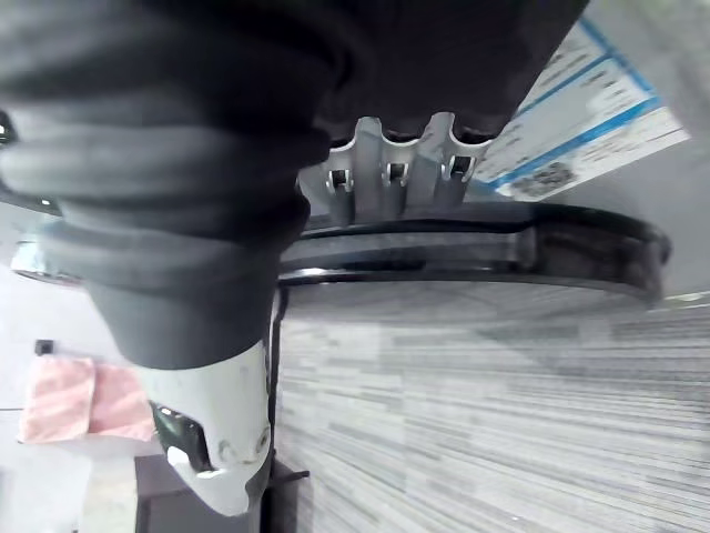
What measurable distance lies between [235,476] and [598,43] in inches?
6.53

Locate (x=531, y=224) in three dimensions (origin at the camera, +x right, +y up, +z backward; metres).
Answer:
(0.090, 0.026, -0.163)

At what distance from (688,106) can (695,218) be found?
0.09 meters

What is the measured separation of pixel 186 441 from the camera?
0.261 ft

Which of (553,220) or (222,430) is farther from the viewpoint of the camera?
(553,220)

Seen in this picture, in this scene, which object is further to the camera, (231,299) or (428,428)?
(428,428)

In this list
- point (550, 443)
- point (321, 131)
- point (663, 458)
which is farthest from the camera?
point (550, 443)

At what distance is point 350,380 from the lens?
1251mm

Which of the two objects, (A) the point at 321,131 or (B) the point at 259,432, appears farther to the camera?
(B) the point at 259,432

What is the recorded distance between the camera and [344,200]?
0.12 meters

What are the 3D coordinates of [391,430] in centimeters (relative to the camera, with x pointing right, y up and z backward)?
(13.6, -46.3, -102.3)

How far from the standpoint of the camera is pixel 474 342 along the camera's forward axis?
80.8cm

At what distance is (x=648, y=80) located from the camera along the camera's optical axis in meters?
0.11

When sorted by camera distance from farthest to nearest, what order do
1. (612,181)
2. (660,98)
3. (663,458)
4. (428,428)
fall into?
(428,428) → (663,458) → (612,181) → (660,98)

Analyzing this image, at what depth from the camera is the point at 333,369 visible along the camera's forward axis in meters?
1.36

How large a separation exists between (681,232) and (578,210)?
3.18 inches

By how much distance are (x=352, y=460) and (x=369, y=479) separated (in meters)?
0.11

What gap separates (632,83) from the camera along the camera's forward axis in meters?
0.11

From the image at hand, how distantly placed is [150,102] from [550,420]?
31.07 inches

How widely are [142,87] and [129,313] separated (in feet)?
0.12

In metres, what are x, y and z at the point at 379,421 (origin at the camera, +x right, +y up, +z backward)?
(0.107, -0.456, -1.071)

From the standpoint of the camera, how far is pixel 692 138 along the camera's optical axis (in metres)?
0.13

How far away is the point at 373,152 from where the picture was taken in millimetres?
106
